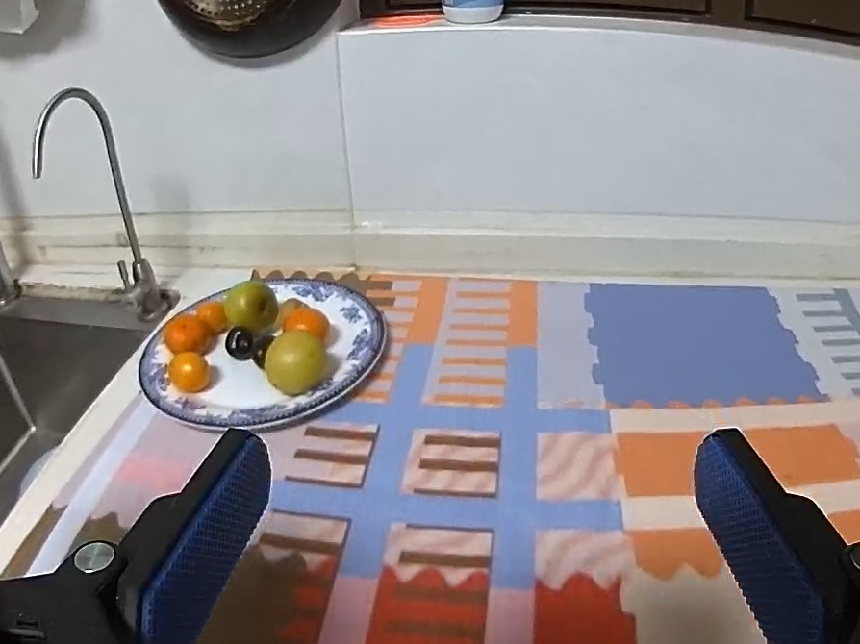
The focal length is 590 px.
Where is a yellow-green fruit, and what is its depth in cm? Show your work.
Pixel: (293, 360)
Opposite edges: (274, 341), (317, 384)
Size in pixels = √((317 − 274)² + (384 − 341)²) = 61 px
Actual size ≈ 4.5 cm
Depth = focal length × actual size / size in pixels = 590 × 4.5 / 61 = 43.5 cm
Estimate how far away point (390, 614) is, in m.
0.273
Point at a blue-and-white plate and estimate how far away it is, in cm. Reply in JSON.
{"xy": [240, 400], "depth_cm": 42.5}
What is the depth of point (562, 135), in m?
0.553
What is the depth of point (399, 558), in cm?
30.7
